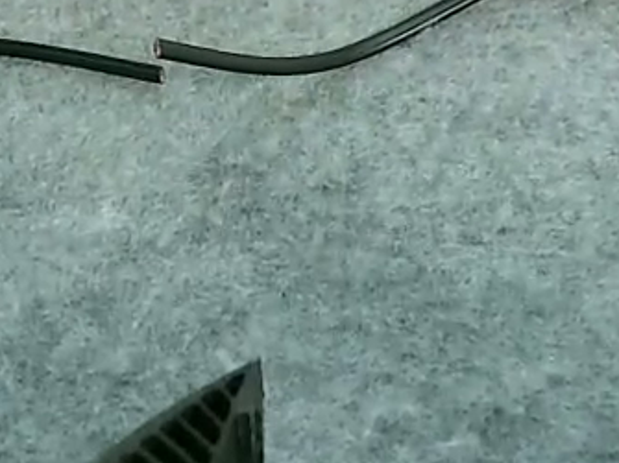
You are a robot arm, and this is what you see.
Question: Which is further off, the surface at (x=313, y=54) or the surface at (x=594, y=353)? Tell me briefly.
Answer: The surface at (x=313, y=54) lies farther out.

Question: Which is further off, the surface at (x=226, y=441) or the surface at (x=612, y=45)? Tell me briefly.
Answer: The surface at (x=612, y=45) lies farther out.

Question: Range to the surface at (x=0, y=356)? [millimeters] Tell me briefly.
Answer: About 201 mm from the camera.

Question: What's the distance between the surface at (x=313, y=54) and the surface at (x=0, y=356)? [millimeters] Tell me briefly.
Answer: They're about 110 mm apart.

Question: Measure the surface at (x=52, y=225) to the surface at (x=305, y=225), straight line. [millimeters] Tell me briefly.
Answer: It's about 65 mm.

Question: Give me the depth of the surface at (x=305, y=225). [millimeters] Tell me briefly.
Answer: Its depth is about 207 mm.

